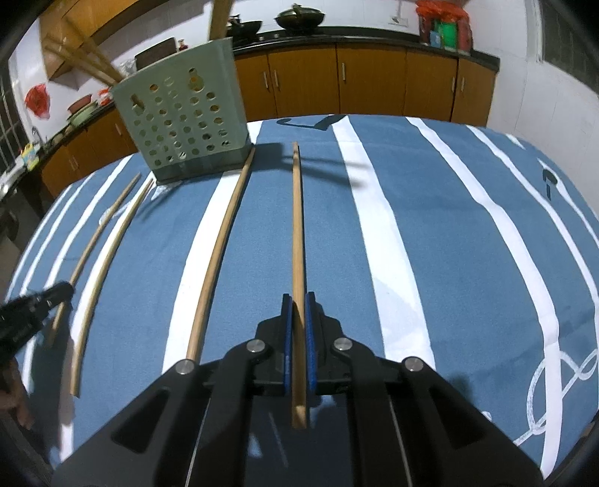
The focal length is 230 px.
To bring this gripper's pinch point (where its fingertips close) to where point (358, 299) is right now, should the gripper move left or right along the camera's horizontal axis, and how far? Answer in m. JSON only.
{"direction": "right", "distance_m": 0.035}

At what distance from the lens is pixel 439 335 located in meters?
0.109

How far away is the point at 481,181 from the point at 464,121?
1.580 m

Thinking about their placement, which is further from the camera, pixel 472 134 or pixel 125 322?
pixel 472 134

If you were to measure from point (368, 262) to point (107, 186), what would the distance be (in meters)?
0.416

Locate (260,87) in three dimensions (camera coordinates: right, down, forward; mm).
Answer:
(-215, -907, 1093)

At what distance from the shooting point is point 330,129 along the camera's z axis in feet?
0.934

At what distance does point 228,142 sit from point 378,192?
160mm

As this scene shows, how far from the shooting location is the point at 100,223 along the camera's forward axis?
0.218 m

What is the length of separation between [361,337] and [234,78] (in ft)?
0.810

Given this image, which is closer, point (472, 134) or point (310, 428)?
point (310, 428)

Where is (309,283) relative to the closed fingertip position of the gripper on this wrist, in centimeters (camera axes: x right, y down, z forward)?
(0.6, -1.2, 1.4)

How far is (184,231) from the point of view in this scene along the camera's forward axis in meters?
0.186

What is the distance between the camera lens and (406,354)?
4.17 inches

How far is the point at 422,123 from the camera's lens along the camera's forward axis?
11.69 inches

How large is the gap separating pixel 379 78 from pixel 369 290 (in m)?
1.408

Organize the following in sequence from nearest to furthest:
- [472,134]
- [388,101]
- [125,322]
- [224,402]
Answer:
[224,402]
[125,322]
[472,134]
[388,101]

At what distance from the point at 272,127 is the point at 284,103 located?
1.104 meters

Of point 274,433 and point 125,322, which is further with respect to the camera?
point 125,322

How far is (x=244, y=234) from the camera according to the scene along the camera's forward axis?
0.574ft

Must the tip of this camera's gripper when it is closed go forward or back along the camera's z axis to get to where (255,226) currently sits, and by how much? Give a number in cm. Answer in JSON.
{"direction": "forward", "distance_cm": 5.1}

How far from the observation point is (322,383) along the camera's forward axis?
0.214ft

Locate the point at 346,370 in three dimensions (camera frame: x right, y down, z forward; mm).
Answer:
(17, 43, 69)

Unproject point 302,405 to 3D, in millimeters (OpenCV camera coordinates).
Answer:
(2, 79, 93)

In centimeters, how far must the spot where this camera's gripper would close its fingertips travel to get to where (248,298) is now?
3.5

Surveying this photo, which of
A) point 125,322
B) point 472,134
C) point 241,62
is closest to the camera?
point 125,322

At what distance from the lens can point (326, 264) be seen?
5.92 inches
